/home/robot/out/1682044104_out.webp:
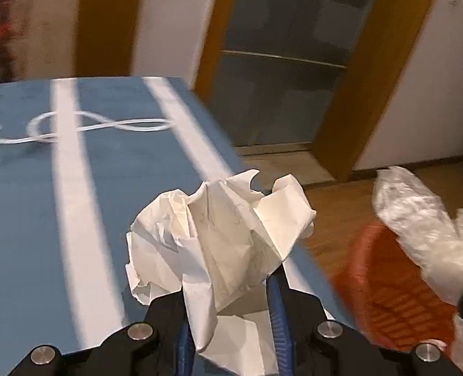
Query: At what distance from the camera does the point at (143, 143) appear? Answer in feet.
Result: 1 foot.
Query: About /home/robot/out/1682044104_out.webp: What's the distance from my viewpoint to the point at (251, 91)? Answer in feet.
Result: 5 feet.
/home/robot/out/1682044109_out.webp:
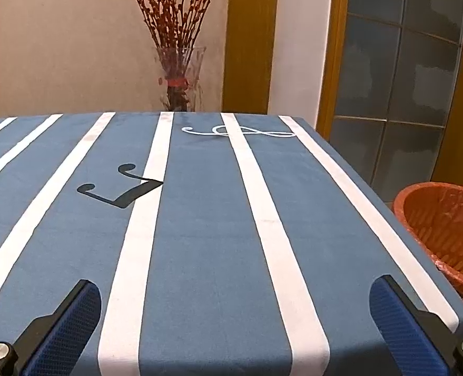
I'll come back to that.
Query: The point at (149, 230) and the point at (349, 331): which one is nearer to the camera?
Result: The point at (349, 331).
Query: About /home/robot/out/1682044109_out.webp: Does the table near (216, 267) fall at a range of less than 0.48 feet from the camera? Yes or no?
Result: No.
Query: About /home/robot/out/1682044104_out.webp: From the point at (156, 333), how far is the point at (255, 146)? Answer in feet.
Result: 5 feet.
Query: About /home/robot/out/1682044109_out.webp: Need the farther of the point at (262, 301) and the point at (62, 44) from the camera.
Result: The point at (62, 44).
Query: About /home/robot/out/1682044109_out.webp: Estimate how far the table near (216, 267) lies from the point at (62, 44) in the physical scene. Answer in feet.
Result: 3 feet.
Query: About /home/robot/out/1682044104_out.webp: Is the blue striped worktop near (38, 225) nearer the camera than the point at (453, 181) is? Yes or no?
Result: Yes.
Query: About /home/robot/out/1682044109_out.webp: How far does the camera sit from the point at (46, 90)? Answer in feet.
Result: 3 feet.
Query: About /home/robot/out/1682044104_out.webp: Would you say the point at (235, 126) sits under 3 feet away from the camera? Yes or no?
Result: No.
